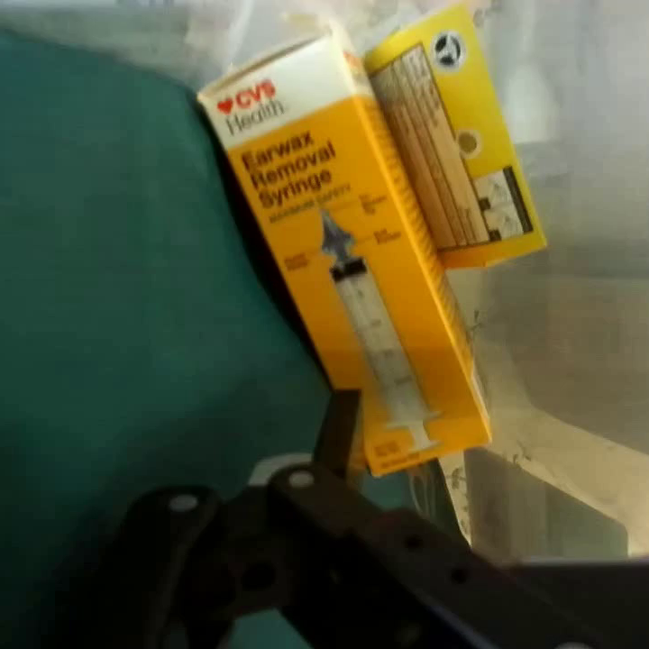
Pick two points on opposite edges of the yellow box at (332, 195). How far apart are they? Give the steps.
True size ≈ 13.2 cm
Opposite edges: (268, 56), (451, 451)
Size in pixels = √((451 − 268)² + (451 − 56)²) = 435 px
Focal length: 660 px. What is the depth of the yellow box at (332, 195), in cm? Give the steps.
Distance from the camera = focal length × true size / size in pixels = 660 × 13.2 / 435 = 20.0 cm
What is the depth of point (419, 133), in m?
0.213
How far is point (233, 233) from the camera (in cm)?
19.0
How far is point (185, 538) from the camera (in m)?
0.098
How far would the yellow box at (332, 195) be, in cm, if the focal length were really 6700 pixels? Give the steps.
Distance from the camera = focal length × true size / size in pixels = 6700 × 13.2 / 435 = 203.3 cm
